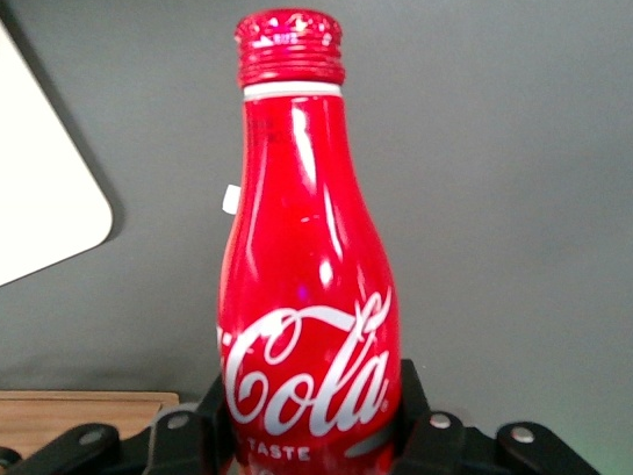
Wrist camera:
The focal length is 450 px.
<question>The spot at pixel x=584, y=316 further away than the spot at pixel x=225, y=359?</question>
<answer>yes</answer>
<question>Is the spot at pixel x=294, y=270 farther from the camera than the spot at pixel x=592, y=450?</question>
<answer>no</answer>
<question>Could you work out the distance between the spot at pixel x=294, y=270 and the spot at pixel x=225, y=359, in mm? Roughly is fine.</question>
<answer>approx. 31 millimeters</answer>
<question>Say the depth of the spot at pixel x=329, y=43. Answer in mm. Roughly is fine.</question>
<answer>approx. 111 millimeters</answer>
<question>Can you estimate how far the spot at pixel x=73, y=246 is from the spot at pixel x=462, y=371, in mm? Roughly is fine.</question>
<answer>approx. 451 millimeters</answer>
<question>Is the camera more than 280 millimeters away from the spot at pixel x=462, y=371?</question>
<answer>yes</answer>
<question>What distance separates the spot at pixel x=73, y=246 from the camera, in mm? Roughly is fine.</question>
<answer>approx. 465 millimeters</answer>
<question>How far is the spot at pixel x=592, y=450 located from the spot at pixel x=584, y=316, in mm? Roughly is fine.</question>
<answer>approx. 203 millimeters</answer>
